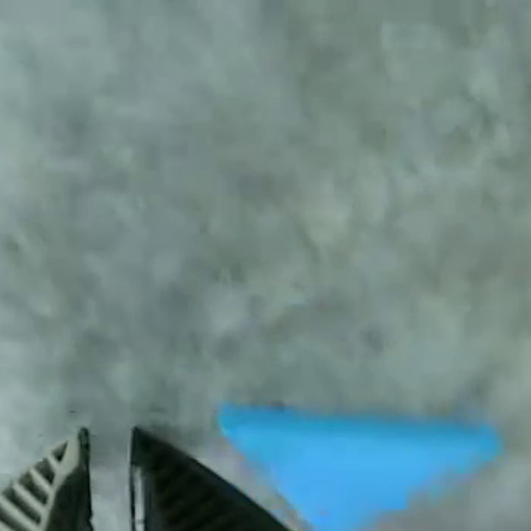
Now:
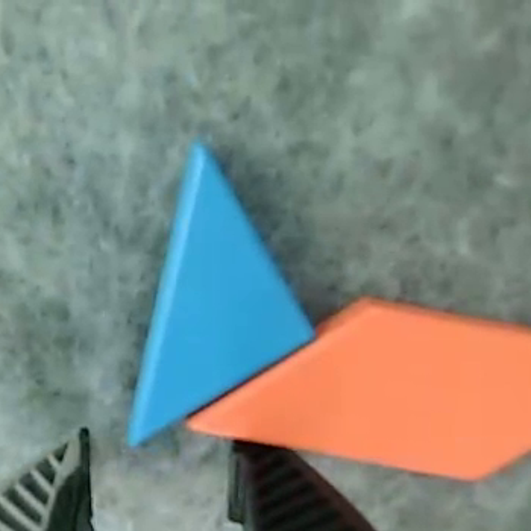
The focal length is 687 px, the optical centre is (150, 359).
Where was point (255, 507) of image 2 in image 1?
on the gripper
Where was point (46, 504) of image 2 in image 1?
on the gripper
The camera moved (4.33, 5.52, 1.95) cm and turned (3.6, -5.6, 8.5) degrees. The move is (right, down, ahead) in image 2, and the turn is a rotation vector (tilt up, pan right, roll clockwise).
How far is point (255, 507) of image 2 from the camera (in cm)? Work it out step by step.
In image 1: it moves with the camera, so can't triangulate
Depth by eye ~ 10.5 cm
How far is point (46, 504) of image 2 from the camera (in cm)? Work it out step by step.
In image 1: it moves with the camera, so can't triangulate
Depth by eye ~ 10.5 cm
